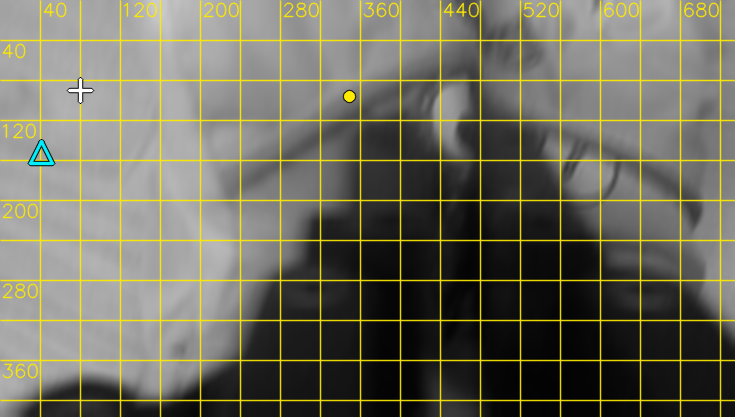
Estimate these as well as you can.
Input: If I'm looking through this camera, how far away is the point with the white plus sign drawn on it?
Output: 15.1 cm
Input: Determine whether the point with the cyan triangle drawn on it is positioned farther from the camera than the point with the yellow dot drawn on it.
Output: yes
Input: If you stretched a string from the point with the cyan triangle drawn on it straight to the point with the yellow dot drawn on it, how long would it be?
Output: 8.0 cm
